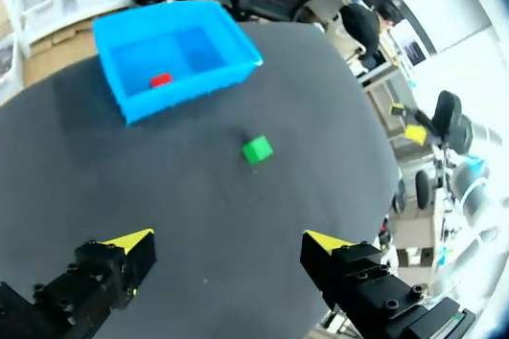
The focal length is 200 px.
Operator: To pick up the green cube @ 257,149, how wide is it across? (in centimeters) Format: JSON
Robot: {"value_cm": 4.4}
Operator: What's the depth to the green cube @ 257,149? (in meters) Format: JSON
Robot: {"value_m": 0.301}
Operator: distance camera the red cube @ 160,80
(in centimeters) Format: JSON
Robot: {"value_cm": 26.1}
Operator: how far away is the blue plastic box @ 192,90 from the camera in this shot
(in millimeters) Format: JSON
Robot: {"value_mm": 276}
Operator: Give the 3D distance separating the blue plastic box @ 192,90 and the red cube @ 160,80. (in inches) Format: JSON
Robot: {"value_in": 1.9}
